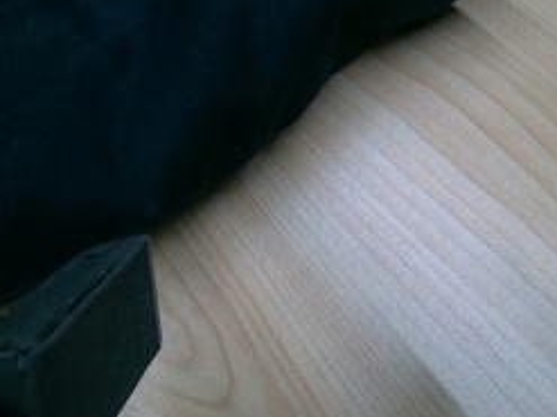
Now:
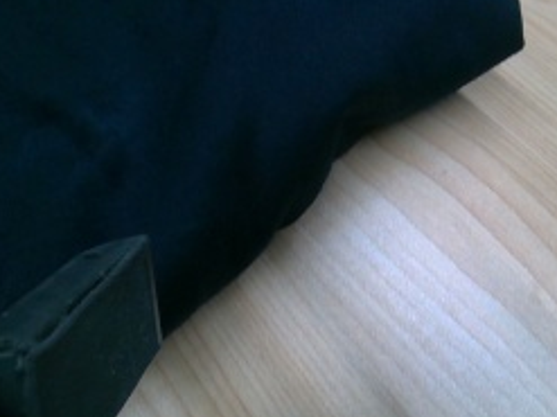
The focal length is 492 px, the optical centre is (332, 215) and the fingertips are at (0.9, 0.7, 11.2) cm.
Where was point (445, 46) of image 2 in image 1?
out of view
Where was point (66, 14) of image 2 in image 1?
out of view
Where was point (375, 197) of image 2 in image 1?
[375, 106]
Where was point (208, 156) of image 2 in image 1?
[207, 39]
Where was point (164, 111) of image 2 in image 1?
out of view
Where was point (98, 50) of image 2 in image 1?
out of view
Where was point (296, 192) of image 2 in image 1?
[293, 85]
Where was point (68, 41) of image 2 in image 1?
out of view
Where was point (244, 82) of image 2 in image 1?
out of view
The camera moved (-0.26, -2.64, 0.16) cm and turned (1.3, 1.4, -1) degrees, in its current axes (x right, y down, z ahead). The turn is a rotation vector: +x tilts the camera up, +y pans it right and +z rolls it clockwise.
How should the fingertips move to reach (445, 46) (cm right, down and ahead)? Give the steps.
In image 1: out of view, so can't triangulate
Depth by eye ~ 15.1 cm
Right of the camera = (x - centre x) * depth / focal length = (445 - 332) * 15.1 / 492 = 3.5 cm
Down from the camera = (y - centre y) * depth / focal length = (46 - 215) * 15.1 / 492 = -5.2 cm
From the fingertips = (right, down, depth) - fingertips = (3.5, -5.2, 15.1) - (0.9, 0.7, 11.2) = (2.6, -5.9, 3.9) cm
Between the fingers? no
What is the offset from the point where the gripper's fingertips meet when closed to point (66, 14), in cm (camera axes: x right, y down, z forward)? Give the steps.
In image 1: out of view, so can't triangulate
Depth by eye ~ 12.4 cm
Right of the camera = (x - centre x) * depth / focal length = (66 - 332) * 12.4 / 492 = -6.7 cm
Down from the camera = (y - centre y) * depth / focal length = (14 - 215) * 12.4 / 492 = -5.1 cm
From the fingertips = (right, down, depth) - fingertips = (-6.7, -5.1, 12.4) - (0.9, 0.7, 11.2) = (-7.6, -5.8, 1.2) cm
Between the fingers? no
